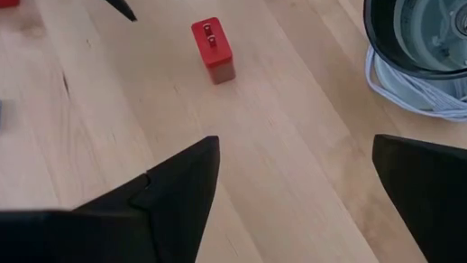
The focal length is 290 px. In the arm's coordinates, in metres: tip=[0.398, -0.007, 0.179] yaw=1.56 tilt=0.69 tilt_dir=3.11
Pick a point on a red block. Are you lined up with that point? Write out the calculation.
Red block: at (215, 50)
Going straight down, the gripper lands at: (281, 182)
Offset right in the picture ~ -0.064 m
Offset up in the picture ~ 0.115 m
Picture right, in the arm's axes = (cos(yaw), sin(yaw)) = (cos(1.56), sin(1.56)) = (0.011, 1.000)
Picture up, in the arm's axes = (-sin(yaw), cos(yaw)) = (-1.000, 0.011)
Move = offset right * picture right + offset up * picture up = -0.064 * (0.011, 1.000) + 0.115 * (-1.000, 0.011) = (-0.116, -0.063) m
Target = tip + move = (0.398, -0.007) + (-0.116, -0.063) = (0.282, -0.070) m
Length of the move = sqrt((-0.116)**2 + (-0.063)**2) = 0.132 m
Lined up (within 0.02 m)? 0.132 >= 0.02, so no
